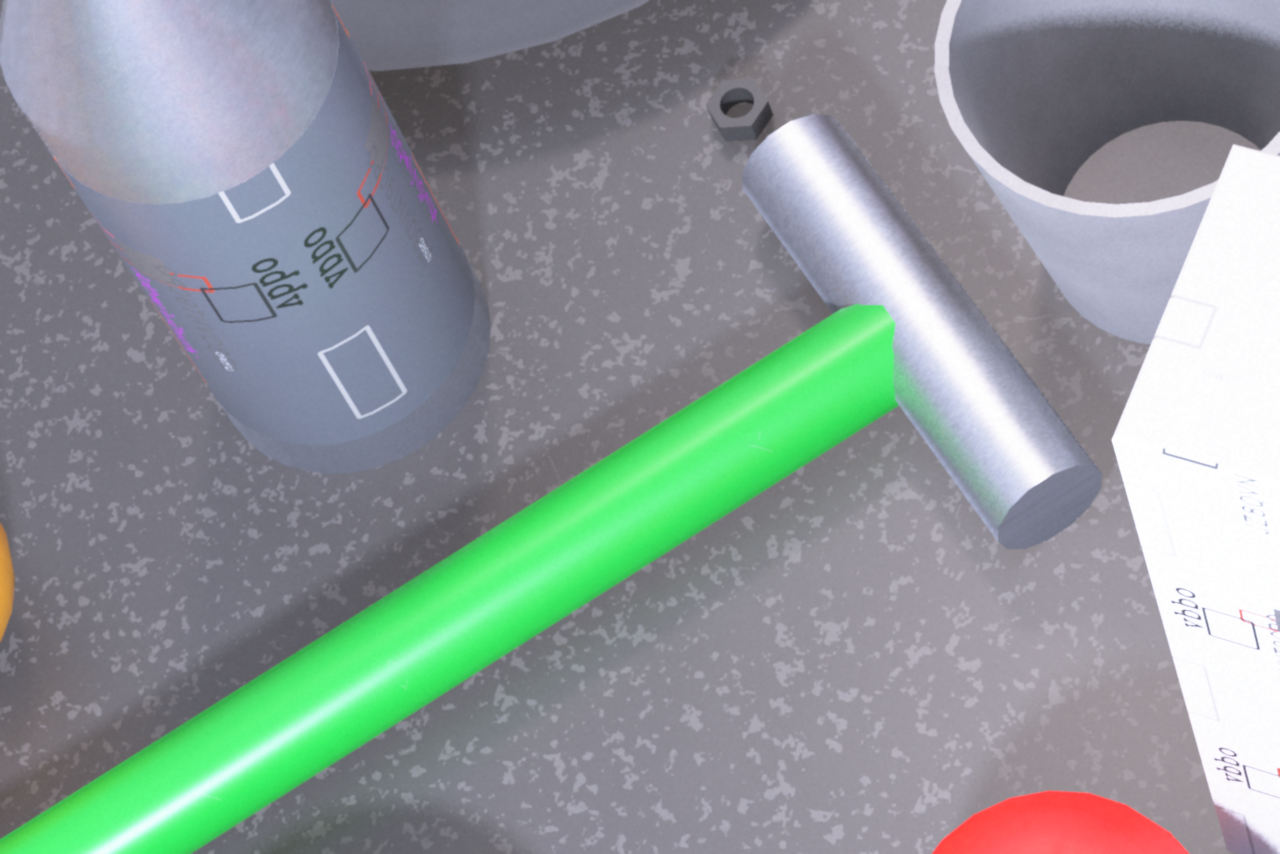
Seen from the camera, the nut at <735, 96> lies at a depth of 39.7 inches.
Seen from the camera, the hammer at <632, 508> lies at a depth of 37.1 inches.
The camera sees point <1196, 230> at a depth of 35.2 inches.
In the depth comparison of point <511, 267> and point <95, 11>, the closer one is point <95, 11>.
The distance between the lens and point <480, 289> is 39.2 inches.
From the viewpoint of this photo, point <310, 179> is 35.1 inches away.
